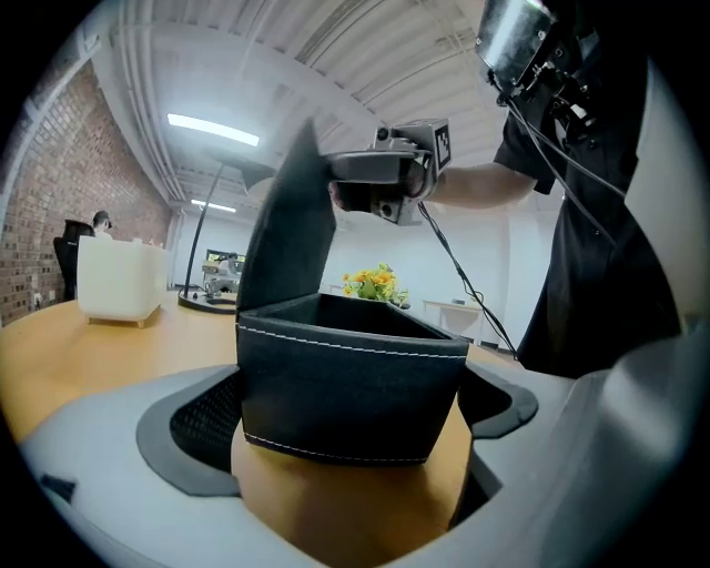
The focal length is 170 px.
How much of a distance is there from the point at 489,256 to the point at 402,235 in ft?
7.13

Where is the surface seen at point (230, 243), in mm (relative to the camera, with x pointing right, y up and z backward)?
(-4064, 1199, -4626)

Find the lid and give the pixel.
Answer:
(292, 227)

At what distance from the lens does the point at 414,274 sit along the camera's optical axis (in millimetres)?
3961

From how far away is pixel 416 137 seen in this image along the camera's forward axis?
15.0cm

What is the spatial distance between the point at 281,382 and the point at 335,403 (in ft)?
0.10

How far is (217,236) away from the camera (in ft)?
14.32

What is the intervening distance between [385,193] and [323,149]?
3041 mm

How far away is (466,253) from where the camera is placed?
10.029 ft

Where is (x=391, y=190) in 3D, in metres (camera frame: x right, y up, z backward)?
(0.040, 0.103, -0.175)

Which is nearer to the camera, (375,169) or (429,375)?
(429,375)

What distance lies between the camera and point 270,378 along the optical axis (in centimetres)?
7.8

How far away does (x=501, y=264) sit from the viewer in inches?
100.12

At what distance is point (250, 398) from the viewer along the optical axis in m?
0.08

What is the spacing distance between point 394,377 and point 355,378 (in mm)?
20

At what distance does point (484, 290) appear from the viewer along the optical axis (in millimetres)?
2760

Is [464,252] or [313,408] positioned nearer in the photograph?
[313,408]

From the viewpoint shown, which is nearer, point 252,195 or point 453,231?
point 252,195
